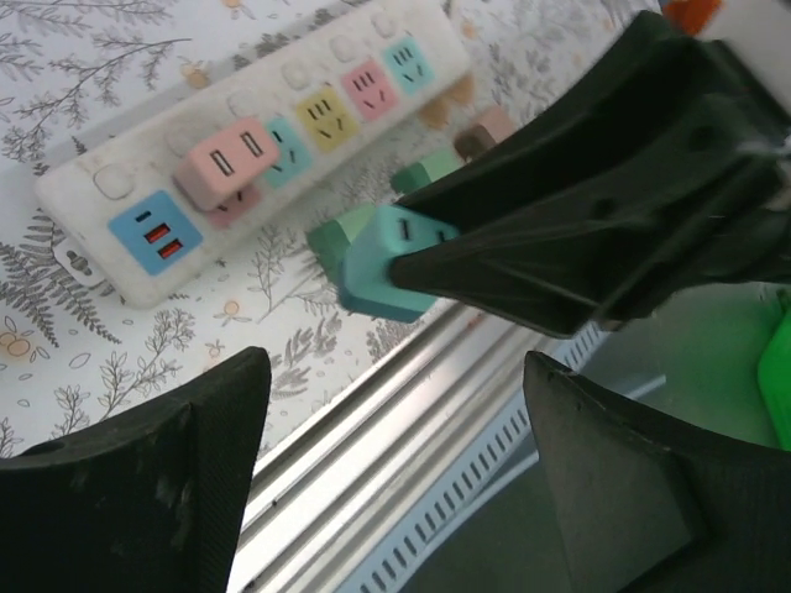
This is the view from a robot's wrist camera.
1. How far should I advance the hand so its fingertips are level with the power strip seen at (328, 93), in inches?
approximately 8.4 inches
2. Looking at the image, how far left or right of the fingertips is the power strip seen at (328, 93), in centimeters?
4.4 centimeters left
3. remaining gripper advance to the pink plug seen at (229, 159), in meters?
approximately 0.111 meters
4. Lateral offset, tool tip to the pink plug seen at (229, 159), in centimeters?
7.8 centimeters left
